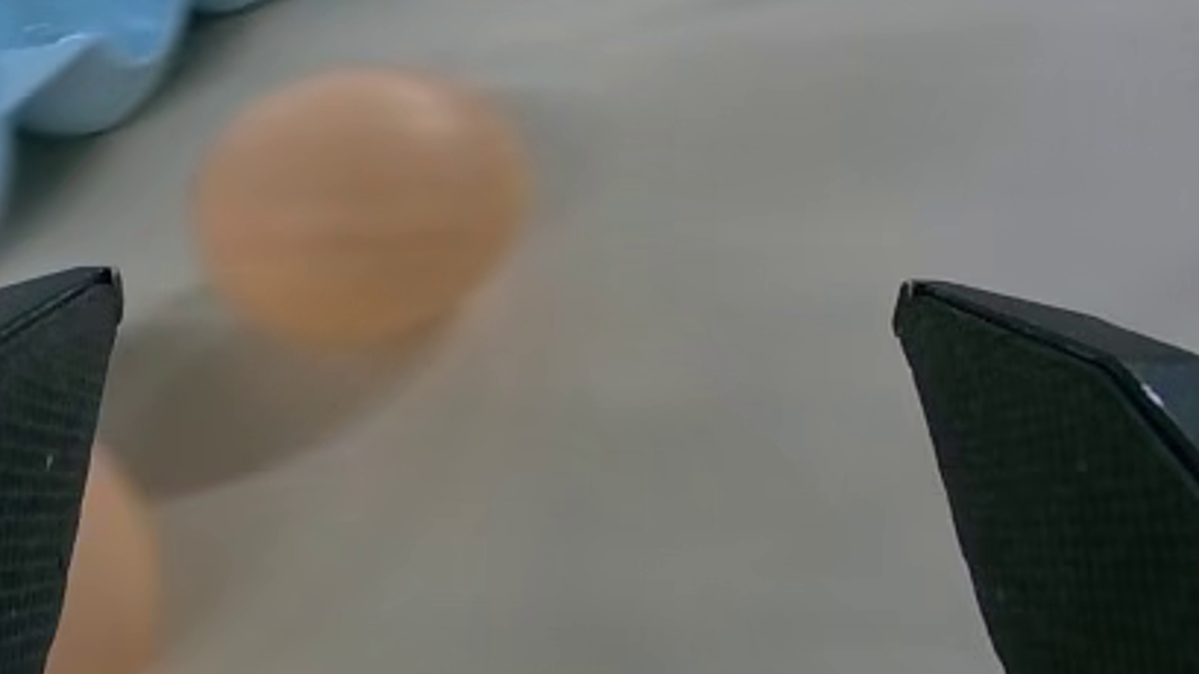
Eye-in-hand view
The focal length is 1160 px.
Operator: How far from the camera would you say the tan egg near (362, 194) is?
Robot: 158 millimeters or so.
Operator: Looking at the tan egg near (362, 194), how wide is it?
Robot: It's about 48 millimeters across.
